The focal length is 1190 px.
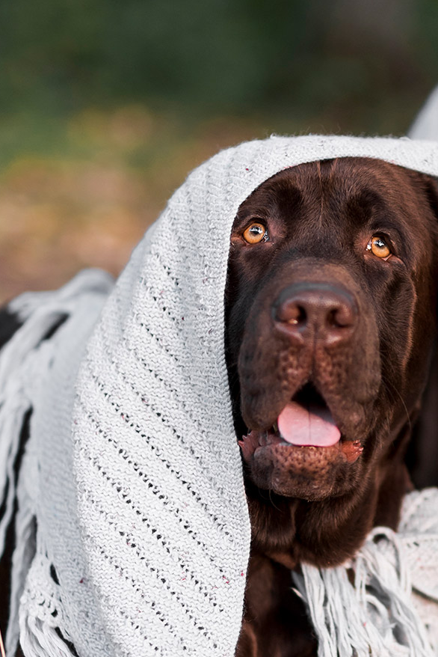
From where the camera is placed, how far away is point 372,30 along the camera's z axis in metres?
10.6

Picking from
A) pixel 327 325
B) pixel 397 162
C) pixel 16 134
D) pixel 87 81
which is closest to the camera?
pixel 327 325

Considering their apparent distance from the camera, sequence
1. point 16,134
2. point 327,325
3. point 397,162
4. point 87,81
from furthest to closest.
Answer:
point 87,81 → point 16,134 → point 397,162 → point 327,325

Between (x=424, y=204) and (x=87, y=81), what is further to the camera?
(x=87, y=81)

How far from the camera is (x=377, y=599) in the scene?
256 centimetres

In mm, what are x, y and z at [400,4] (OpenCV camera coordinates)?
(1615, -2880, 10554)

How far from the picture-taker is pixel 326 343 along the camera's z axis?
2.12 m

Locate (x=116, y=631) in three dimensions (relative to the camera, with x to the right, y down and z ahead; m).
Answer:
(-0.18, 0.54, 2.15)

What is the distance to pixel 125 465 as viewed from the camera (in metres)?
2.28

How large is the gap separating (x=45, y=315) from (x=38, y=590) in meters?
0.91

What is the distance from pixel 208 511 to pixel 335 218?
2.08ft

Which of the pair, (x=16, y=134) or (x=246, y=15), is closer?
(x=16, y=134)

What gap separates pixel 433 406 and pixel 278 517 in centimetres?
89

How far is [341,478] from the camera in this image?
2298 millimetres

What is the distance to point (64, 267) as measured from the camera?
6.45 meters

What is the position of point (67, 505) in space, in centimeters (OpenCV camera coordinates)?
(-30, 35, 240)

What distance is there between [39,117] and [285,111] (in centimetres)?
230

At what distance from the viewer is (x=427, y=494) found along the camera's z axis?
2787 mm

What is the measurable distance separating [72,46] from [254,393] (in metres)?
12.2

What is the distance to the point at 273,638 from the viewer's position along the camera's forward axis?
2444 millimetres

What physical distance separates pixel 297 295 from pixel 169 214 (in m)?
0.45

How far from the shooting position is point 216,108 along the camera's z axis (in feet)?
39.1

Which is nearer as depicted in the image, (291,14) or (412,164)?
(412,164)
